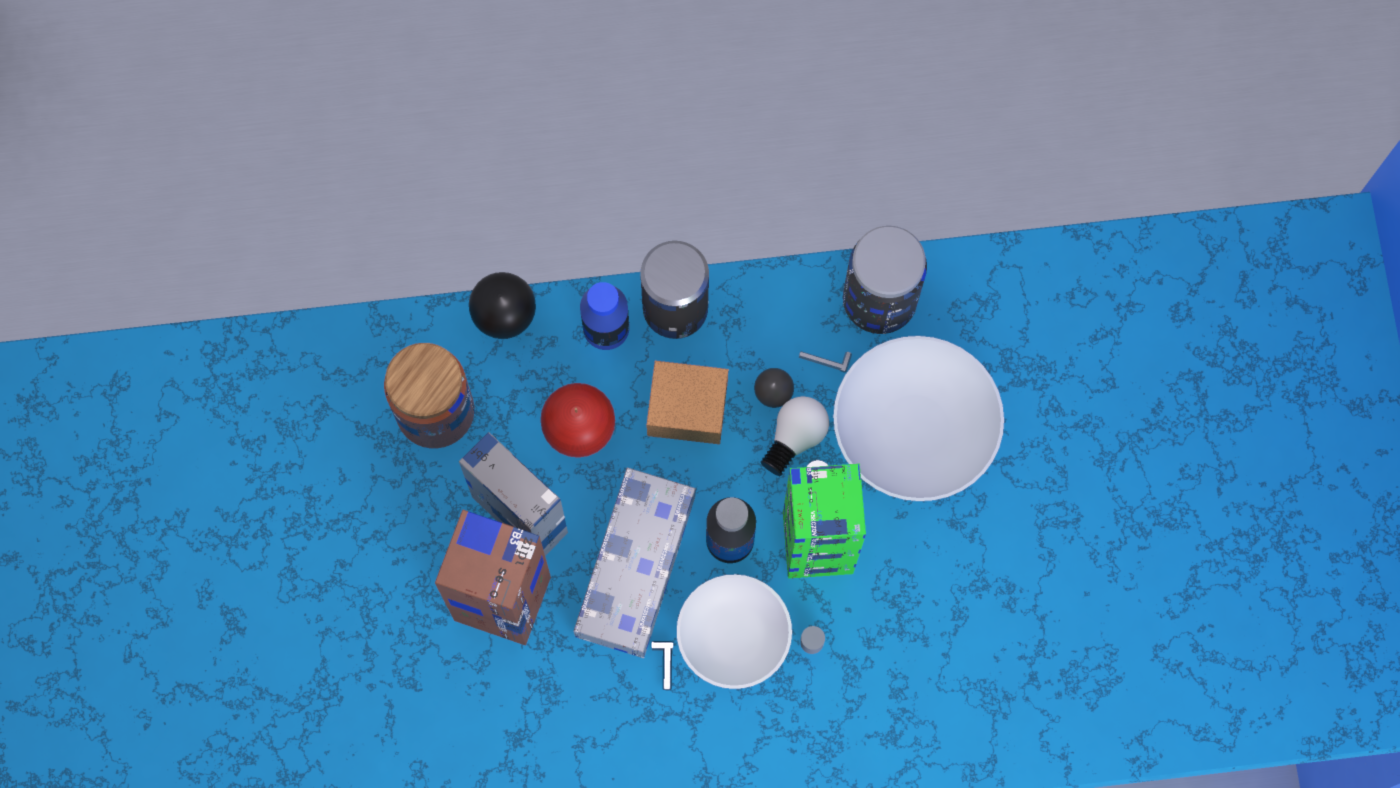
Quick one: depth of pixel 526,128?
11 feet.
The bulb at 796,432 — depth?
8 feet.
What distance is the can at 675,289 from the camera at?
8 feet.
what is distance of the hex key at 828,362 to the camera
8 feet.
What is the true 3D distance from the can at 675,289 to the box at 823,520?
1 foot.
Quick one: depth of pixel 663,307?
8 feet.
